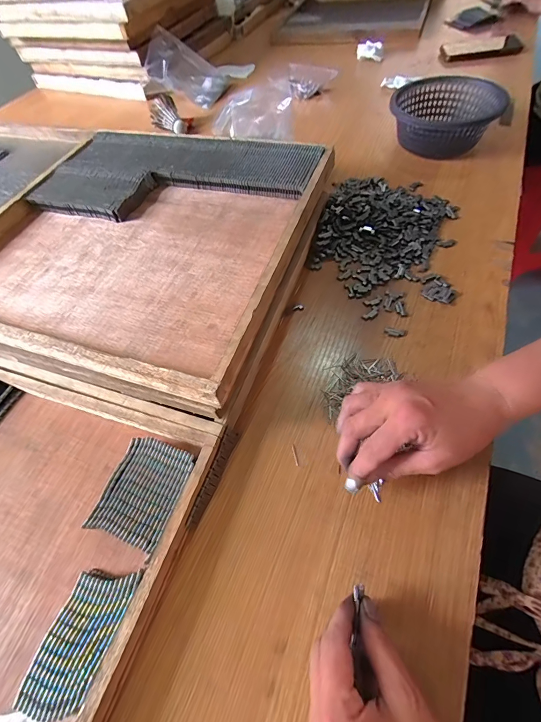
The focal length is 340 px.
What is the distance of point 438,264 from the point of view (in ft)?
1.439

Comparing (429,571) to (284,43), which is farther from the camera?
(284,43)

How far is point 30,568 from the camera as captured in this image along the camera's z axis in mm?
291

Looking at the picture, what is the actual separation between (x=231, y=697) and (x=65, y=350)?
30.2 centimetres

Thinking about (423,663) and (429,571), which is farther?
(429,571)

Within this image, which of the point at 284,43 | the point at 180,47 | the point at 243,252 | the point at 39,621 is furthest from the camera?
the point at 284,43

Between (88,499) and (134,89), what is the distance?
102.1cm

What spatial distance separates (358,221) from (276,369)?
0.253m

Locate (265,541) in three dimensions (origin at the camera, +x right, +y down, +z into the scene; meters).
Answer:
(-0.004, 0.151, 0.286)

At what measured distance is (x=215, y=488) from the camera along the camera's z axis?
31.1 centimetres

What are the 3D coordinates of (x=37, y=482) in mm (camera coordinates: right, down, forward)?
(-225, 117, 330)

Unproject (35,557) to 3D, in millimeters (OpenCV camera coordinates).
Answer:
(-203, 169, 295)

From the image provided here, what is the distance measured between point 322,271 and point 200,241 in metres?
0.163

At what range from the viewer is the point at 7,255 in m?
0.434

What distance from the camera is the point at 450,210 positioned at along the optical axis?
486mm

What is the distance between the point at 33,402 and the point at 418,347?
42.8 centimetres

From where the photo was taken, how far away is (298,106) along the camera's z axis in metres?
0.751

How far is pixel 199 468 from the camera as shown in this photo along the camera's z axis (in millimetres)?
301

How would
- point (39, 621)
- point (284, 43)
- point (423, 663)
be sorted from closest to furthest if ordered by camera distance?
1. point (423, 663)
2. point (39, 621)
3. point (284, 43)

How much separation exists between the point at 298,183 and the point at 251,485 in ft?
1.176

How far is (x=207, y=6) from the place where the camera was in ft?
3.255

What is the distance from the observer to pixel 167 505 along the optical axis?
0.288m

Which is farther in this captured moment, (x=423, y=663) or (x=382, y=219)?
(x=382, y=219)
